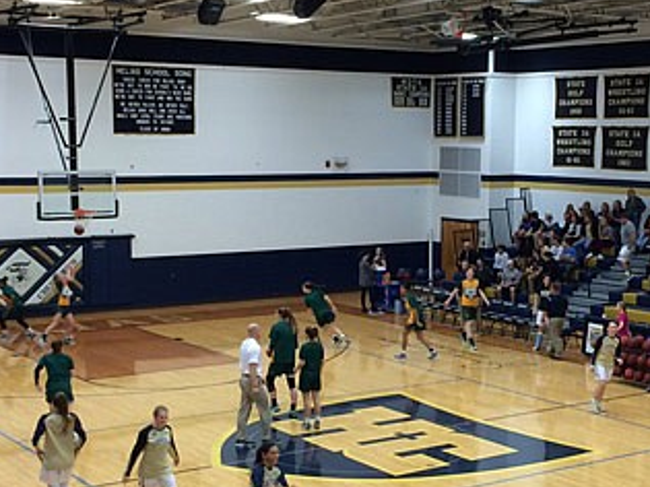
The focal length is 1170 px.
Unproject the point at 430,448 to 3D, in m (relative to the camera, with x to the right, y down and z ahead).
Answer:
(1.47, 2.88, 16.15)

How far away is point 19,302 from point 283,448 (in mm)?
11138

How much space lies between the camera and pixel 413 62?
33.8 m

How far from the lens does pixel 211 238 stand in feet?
100

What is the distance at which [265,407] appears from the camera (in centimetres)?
1520

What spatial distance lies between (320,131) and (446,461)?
1783 centimetres

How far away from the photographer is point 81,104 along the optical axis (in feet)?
93.1

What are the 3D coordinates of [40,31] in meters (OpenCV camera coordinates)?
(-6.54, -4.85, 27.81)

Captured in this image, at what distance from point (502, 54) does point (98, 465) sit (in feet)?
68.0

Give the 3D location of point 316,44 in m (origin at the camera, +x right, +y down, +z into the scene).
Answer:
(-0.20, -5.35, 31.93)

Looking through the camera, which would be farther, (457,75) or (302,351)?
(457,75)

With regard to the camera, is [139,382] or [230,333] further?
[230,333]

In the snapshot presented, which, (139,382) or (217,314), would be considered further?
(217,314)

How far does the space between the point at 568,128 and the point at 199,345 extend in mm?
12493

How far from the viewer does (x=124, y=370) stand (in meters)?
21.7

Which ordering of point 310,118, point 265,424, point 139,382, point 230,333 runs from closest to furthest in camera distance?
1. point 265,424
2. point 139,382
3. point 230,333
4. point 310,118

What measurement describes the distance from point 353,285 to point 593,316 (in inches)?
368

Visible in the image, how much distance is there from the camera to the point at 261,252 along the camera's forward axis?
31473 mm

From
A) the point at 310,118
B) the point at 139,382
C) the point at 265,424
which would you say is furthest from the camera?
the point at 310,118

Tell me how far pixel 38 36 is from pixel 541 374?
14.3 metres

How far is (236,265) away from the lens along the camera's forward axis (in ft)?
102

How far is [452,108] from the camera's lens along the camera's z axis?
33718mm

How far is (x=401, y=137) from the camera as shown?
33.8m
